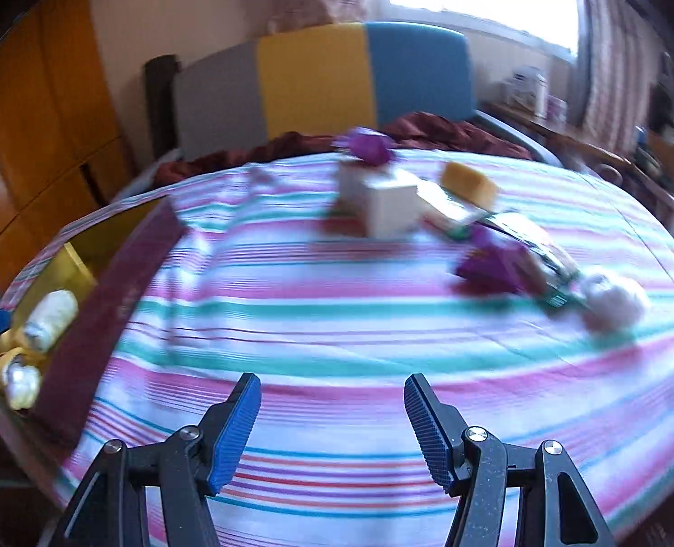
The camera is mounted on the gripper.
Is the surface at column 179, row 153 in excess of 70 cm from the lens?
yes
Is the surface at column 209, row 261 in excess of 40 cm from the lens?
no
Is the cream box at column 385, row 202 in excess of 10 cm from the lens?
yes
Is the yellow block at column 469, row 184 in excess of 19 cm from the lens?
yes
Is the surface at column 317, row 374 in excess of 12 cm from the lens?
yes
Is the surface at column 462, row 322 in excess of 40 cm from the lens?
no
